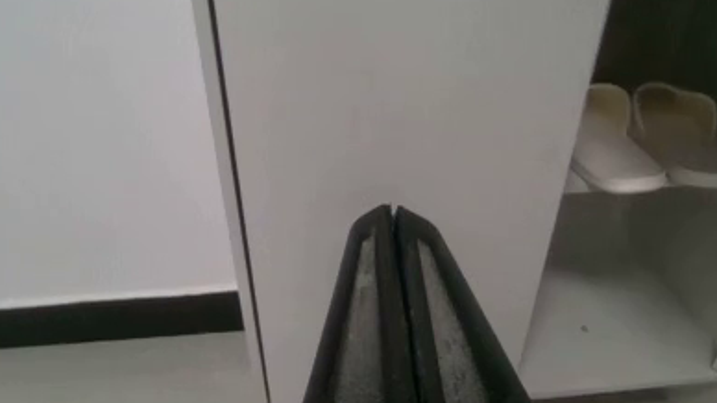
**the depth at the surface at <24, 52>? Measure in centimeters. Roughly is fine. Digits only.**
59

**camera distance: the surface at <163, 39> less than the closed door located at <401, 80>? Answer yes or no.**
no

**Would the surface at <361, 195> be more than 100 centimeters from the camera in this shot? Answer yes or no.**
no

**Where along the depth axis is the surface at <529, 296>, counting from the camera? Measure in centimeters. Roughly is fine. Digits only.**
50

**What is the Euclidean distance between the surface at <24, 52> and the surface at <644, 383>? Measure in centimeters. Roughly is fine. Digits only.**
69

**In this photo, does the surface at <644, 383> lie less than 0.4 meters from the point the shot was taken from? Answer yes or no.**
no

